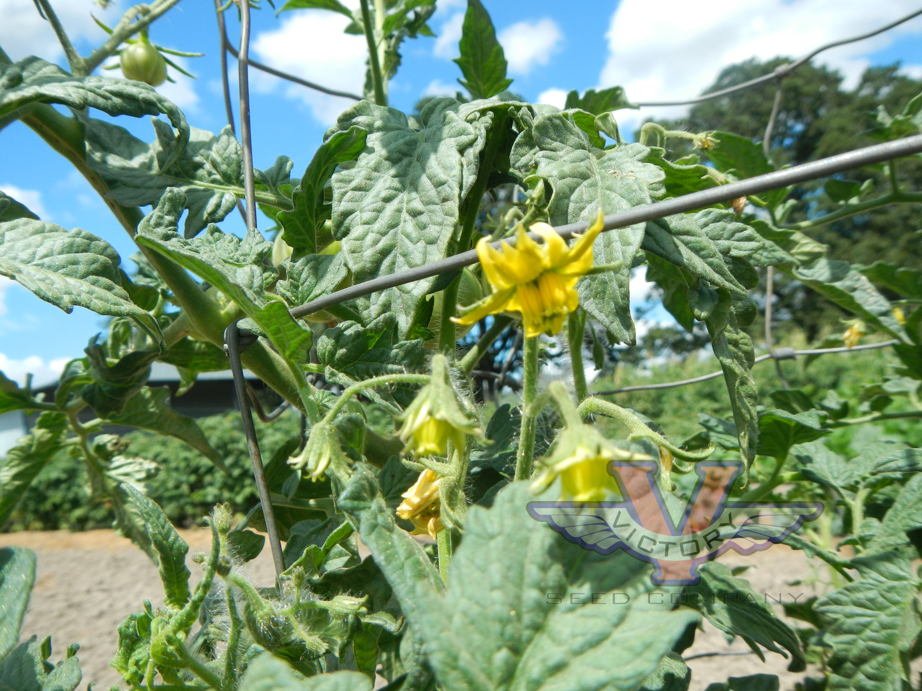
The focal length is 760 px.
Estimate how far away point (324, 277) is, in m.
0.182
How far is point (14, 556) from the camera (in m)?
0.177
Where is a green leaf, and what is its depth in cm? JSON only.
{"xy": [403, 196], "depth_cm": 17.3}
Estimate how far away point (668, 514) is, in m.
0.138
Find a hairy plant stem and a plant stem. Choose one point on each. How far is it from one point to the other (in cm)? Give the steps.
Hairy plant stem: at (170, 270), depth ≈ 20.8 cm
Plant stem: at (468, 232), depth ≈ 19.4 cm
Difference in the image plane ≈ 8.2 cm
Depth difference = 20.8 - 19.4 = 1.4 cm
Straight-line distance = √(difference in the image plane² + depth difference²) = √(8.2² + 1.4²) = 8.3 cm
